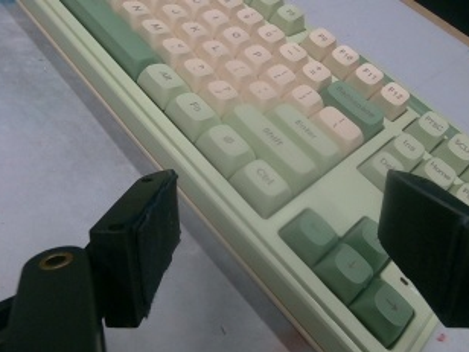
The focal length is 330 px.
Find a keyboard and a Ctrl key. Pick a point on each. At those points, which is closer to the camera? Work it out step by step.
Keyboard: pixel (258, 107), depth ≈ 16.5 cm
Ctrl key: pixel (258, 182), depth ≈ 13.6 cm
Comparison: 13.6 < 16.5
Closer to the camera: Ctrl key
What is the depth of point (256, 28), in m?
0.199
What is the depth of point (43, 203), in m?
0.135
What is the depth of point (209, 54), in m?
0.176
